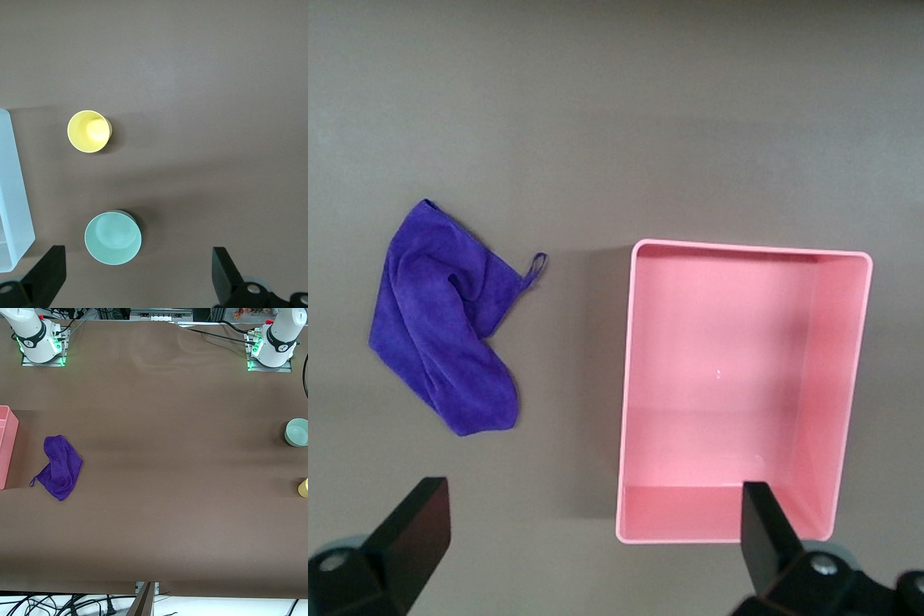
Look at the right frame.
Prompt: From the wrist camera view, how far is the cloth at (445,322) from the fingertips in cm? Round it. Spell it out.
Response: forty-two centimetres

